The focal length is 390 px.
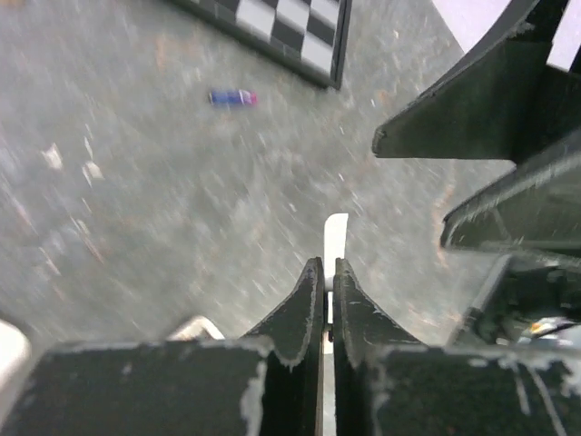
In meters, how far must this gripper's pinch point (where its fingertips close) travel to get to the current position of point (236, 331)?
0.182

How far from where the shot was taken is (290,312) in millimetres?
95

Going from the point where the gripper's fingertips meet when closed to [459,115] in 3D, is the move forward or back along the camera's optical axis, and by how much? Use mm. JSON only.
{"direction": "forward", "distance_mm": 28}

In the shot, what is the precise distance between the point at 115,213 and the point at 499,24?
26.5 cm

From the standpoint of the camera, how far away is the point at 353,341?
2.93 inches

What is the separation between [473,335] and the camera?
0.432 meters

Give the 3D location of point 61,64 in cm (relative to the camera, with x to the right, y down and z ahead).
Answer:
(-16.5, -11.1, 30.4)

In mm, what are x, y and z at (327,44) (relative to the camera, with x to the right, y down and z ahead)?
(41, -188, 422)

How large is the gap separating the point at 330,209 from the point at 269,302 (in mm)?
113

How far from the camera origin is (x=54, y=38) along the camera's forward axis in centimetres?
30.7

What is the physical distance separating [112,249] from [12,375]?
0.088m

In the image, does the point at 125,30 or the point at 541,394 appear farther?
the point at 125,30

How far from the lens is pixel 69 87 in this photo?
0.991ft

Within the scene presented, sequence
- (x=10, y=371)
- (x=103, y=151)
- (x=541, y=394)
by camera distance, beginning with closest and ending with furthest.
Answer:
1. (x=541, y=394)
2. (x=10, y=371)
3. (x=103, y=151)

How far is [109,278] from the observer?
27.8 cm

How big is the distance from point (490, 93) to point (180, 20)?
0.972 ft

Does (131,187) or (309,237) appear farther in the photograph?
(309,237)

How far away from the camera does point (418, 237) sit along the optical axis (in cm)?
43.7

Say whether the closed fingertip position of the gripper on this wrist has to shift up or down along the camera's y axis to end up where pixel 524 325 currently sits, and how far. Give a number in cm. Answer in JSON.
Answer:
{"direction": "down", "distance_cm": 11.9}

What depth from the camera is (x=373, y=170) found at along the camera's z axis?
43.2 centimetres

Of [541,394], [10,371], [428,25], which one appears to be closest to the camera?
[541,394]

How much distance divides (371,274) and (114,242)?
231 mm

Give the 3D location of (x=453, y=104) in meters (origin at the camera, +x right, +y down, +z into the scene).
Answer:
(0.075, -0.052, 0.173)

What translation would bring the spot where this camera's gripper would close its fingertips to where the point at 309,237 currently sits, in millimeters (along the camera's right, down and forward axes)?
(3, -1, 216)

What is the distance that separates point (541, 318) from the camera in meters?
0.446

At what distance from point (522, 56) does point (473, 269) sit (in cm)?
35.9
